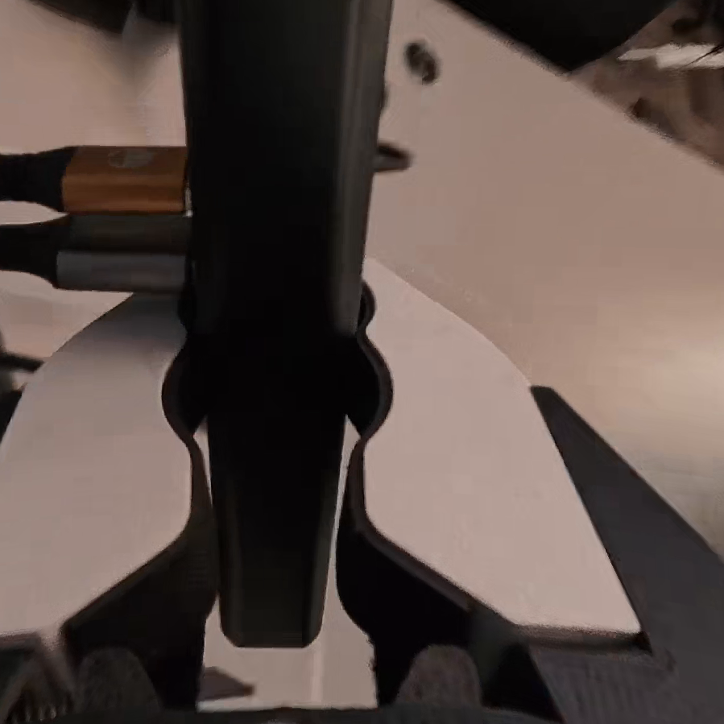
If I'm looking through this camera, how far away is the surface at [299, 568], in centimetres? 12.9
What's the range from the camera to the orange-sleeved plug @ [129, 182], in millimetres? 91
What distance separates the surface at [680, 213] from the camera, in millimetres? 668
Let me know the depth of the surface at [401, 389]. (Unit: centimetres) 9.6
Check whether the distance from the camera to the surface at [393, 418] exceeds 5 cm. Yep
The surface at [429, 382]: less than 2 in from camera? Nope
